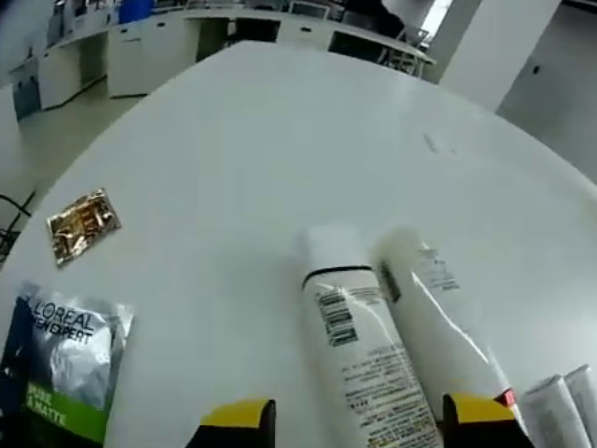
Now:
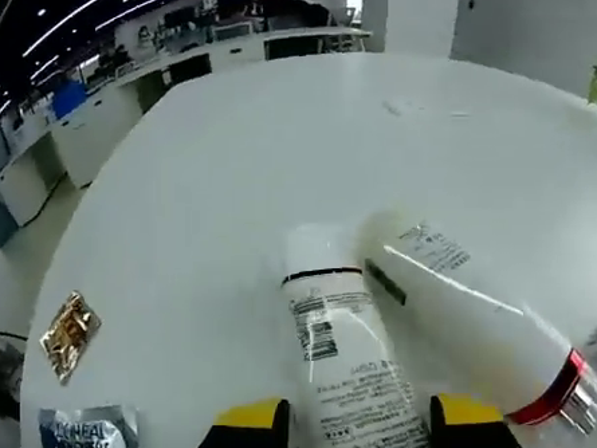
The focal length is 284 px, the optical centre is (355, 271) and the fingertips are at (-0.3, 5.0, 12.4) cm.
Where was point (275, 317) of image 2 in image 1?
[289, 288]
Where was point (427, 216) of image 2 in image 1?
[438, 244]
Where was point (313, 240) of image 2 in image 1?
[339, 237]
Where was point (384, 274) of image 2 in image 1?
[392, 275]
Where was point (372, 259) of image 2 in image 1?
[387, 261]
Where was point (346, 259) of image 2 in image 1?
[366, 259]
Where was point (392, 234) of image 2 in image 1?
[406, 248]
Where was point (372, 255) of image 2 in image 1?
[388, 258]
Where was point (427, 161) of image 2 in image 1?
[446, 200]
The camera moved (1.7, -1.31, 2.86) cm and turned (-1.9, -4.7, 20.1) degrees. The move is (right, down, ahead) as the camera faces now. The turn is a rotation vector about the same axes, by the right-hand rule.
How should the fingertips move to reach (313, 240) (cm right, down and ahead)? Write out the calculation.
In image 1: (339, 237)
Lens distortion: small
With the camera's turn undone = (339, 237) rotated by (1.9, 4.7, -20.1) degrees = (349, 231)
Shift in x = 349 − 313 = 36 px
Pixels from centre = 349 − 355 = -6 px
Depth = (focal length × move right − pixels from centre × move ahead) ÷ shift = (284 × 1.7 − (-6) × 2.86) ÷ 36 = (482.8 − (-17.16)) ÷ 36 = 499.96 ÷ 36 = 13.9 cm
Right of the camera = (x − centre x) × depth ÷ focal length = (313 − 355) × 13.9 ÷ 284 = -2.1 cm
Down from the camera = (y − centre y) × depth ÷ focal length = (240 − 271) × 13.9 ÷ 284 = -1.5 cm
Offset = (right, down, depth) − fingertips = (-2.1, -1.5, 13.9) − (-0.3, 5.0, 12.4) = (-1.8, -6.5, 1.5) cm
Between the fingers? no
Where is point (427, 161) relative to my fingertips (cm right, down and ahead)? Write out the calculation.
In image 1: (446, 200)
Lens distortion: too large to triangulate
Depth by eye ≈ 24.9 cm
Right of the camera ≈ 6.8 cm
Down from the camera ≈ -10.4 cm
Offset = (right, down, depth) − fingertips = (6.8, -10.4, 24.9) − (-0.3, 5.0, 12.4) = (7.1, -15.4, 12.5) cm
Between the fingers? no
